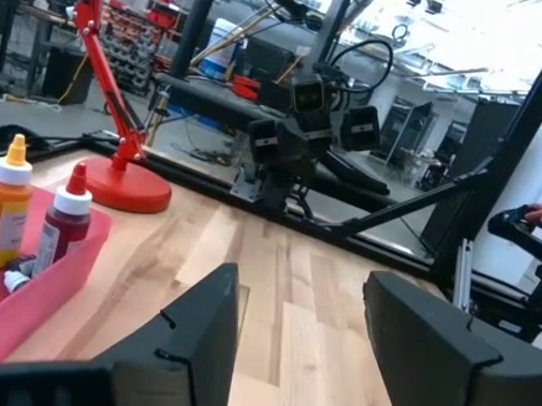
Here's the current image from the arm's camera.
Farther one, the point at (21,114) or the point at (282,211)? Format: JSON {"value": "point at (21,114)"}
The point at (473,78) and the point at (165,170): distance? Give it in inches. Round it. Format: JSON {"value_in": 108}
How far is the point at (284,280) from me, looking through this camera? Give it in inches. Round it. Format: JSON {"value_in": 17}
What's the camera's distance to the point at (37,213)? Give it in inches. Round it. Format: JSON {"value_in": 14}
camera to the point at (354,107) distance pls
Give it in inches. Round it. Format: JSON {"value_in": 22}
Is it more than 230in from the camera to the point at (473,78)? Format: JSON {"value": false}
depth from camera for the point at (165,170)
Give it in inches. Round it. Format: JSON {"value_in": 24}
